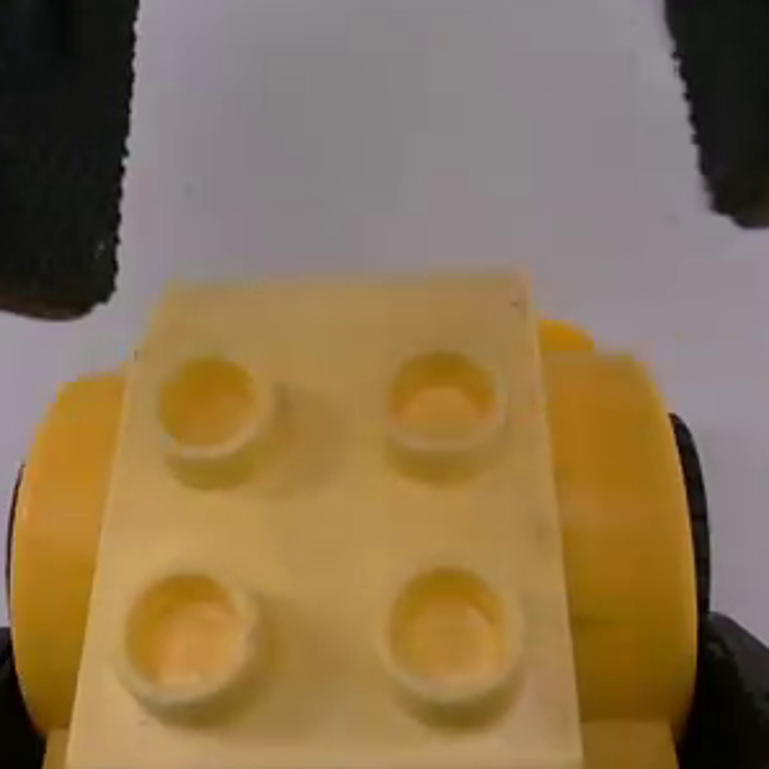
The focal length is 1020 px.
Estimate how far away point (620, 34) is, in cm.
15.9
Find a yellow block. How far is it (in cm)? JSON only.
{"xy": [331, 607], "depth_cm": 6.6}
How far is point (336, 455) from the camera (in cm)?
7.1
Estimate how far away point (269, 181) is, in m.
0.15
